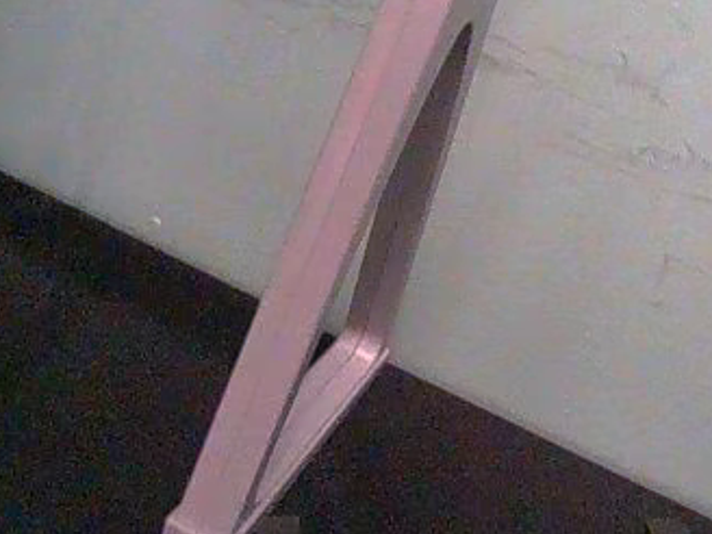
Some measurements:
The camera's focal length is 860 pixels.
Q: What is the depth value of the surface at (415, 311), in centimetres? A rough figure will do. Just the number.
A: 44
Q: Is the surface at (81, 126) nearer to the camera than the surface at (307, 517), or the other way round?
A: surface at (307, 517)
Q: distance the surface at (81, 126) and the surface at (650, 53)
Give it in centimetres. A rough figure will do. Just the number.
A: 30
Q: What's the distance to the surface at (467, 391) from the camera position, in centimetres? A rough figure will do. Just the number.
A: 45
